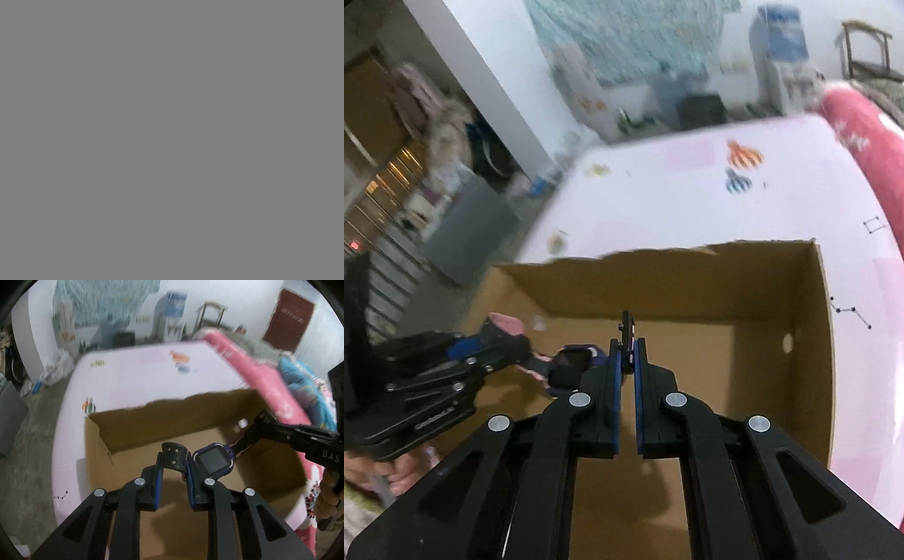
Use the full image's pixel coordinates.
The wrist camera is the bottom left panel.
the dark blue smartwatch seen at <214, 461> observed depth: 12cm.
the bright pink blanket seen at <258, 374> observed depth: 41cm.
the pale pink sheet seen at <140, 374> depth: 36cm.
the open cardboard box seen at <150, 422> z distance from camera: 19cm.
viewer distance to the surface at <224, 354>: 50cm.
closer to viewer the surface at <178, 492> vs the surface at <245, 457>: The surface at <178, 492>.
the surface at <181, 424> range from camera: 22cm.
